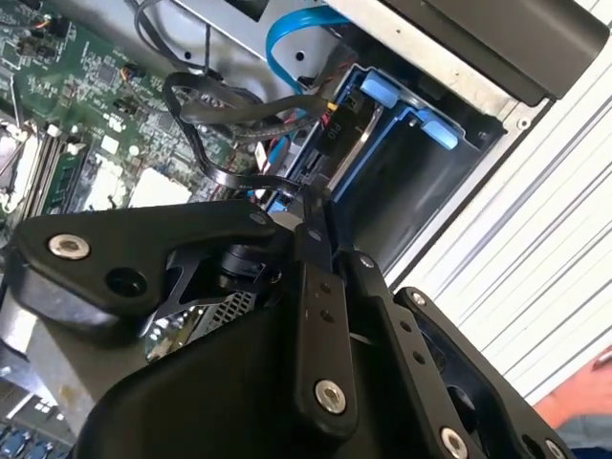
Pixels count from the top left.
In this image, the depth of pixel [498, 141] is roughly 15.4 centimetres.
Of pixel [98, 80] and pixel [315, 52], the more distant from the viewpoint is pixel [98, 80].
Taking pixel [553, 124] as the reference, pixel [476, 307] is farther away by 6.9 centimetres.
Comparing pixel [589, 431] and pixel [23, 410], the more distant object is pixel [589, 431].
The distance separating pixel [315, 52] and pixel [23, 410] is roughly 37.0 centimetres.
